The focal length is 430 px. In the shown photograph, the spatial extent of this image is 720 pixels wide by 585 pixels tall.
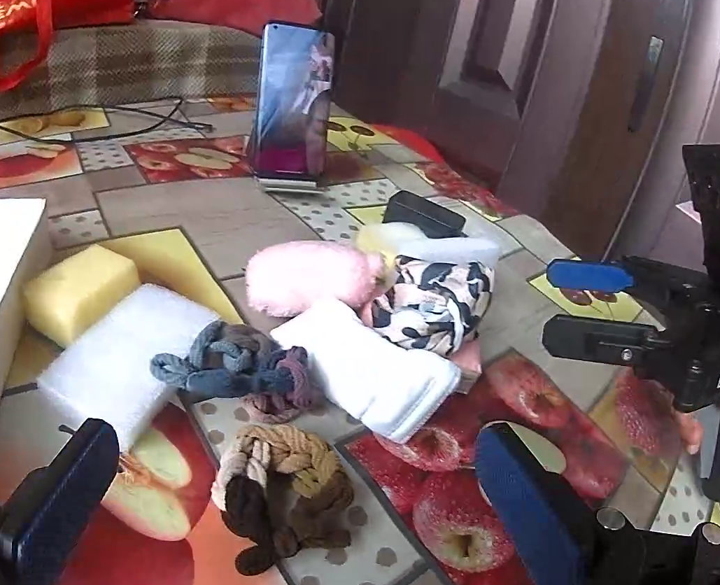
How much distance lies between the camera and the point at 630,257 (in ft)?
0.821

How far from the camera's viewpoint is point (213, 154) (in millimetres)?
435

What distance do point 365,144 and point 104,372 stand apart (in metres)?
0.505

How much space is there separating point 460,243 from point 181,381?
0.200 meters

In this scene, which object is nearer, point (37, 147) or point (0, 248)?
point (0, 248)

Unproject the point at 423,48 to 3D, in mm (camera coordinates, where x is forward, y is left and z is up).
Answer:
(844, -159, 539)

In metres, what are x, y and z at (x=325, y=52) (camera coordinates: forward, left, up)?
(0.379, 0.026, 0.238)

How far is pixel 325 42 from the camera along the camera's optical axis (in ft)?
1.230

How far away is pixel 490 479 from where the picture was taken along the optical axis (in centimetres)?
10.1

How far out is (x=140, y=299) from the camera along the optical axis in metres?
0.199

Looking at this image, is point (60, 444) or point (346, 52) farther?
point (346, 52)

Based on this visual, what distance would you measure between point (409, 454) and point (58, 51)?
0.732 meters

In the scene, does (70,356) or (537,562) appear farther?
(70,356)

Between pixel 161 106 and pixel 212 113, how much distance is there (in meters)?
0.079

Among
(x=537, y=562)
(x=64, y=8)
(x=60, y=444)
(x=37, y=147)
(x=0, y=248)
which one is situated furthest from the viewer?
(x=64, y=8)

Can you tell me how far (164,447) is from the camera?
162mm

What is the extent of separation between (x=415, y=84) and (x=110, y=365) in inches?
35.90

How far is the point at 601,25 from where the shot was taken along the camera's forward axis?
52.7 cm

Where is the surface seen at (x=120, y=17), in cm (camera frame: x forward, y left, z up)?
(54.1, 38.5, 48.2)

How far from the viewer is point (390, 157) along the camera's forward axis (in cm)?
56.4

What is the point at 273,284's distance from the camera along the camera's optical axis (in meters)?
0.221

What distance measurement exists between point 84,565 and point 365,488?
12.2cm

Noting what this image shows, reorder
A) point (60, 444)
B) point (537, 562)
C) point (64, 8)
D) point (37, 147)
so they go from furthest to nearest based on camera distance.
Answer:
point (64, 8) → point (37, 147) → point (60, 444) → point (537, 562)
